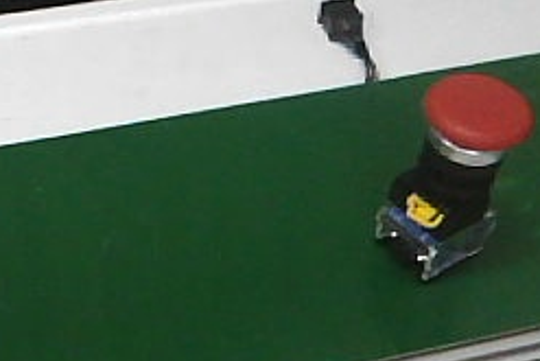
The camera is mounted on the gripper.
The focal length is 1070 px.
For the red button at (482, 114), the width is 3.6 centimetres.
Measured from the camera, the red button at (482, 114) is 37.2 centimetres away.
